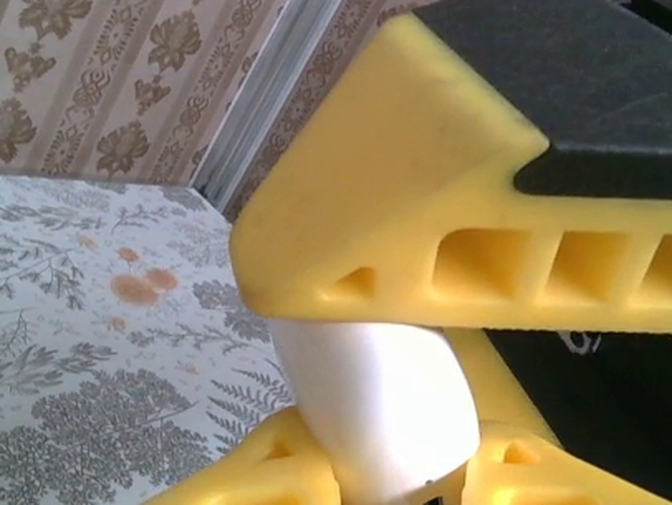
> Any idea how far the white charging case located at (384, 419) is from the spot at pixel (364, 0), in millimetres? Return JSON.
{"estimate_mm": 753}
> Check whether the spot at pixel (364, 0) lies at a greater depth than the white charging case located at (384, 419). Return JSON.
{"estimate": true}
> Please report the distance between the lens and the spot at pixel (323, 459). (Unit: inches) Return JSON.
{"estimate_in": 3.1}
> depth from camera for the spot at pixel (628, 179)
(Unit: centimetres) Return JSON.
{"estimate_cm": 5.9}
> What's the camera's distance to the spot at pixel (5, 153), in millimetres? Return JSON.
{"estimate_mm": 643}
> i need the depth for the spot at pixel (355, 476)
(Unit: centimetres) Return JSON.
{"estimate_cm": 7.6}
